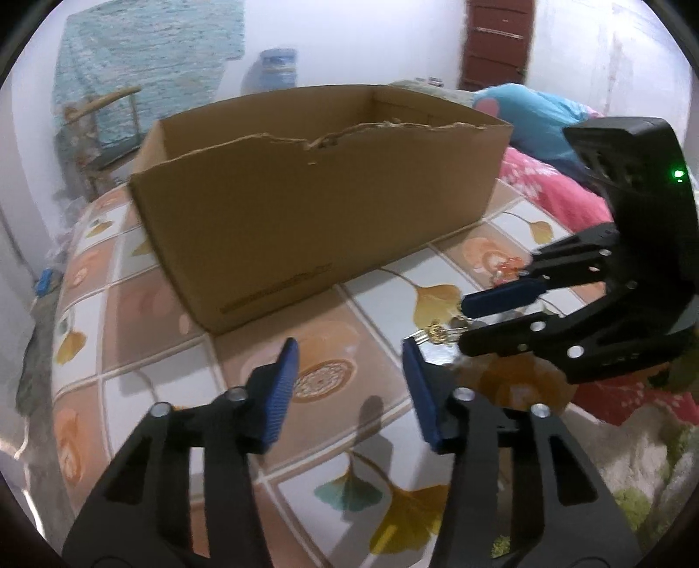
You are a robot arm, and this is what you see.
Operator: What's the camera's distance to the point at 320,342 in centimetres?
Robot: I'd say 16.1 cm.
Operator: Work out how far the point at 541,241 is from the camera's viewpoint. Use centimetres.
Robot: 25.0 cm, roughly.
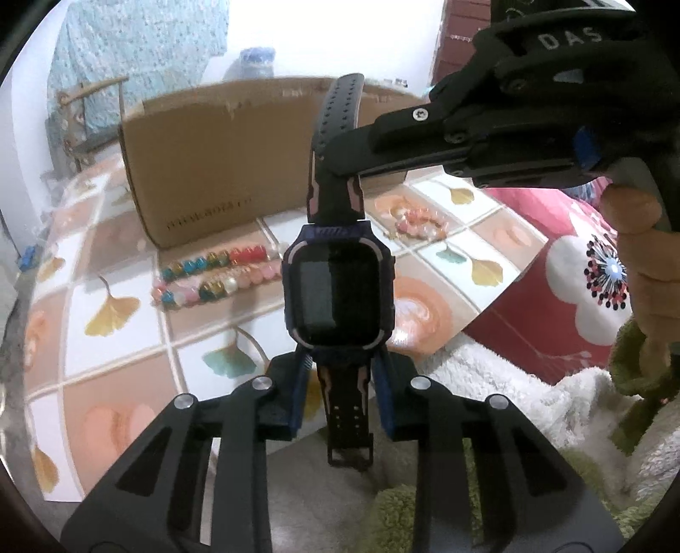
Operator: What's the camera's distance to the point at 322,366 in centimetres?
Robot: I'd say 9.8 cm.
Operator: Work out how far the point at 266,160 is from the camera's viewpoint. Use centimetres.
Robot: 19.1 cm, roughly.
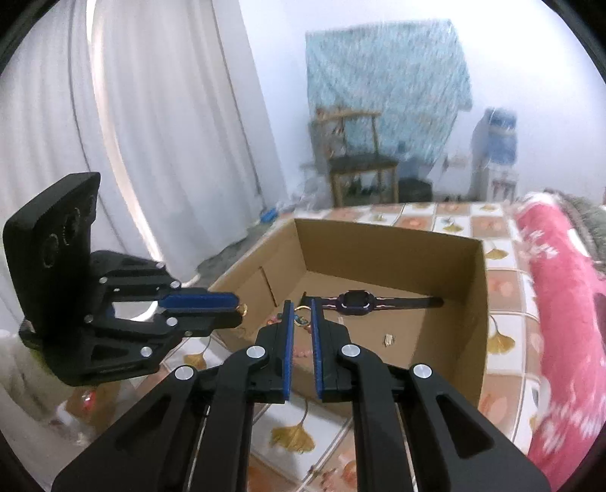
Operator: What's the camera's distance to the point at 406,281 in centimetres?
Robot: I'd say 33.1 cm.
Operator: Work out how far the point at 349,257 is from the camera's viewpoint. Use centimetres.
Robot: 37.3 cm, roughly.
